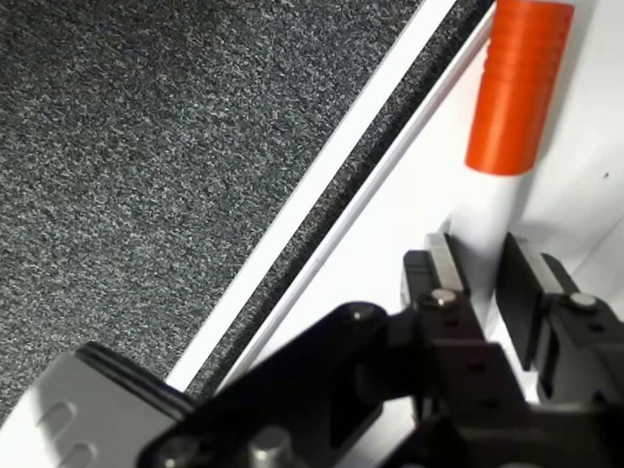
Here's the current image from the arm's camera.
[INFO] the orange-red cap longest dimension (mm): 44
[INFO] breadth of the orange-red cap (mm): 19
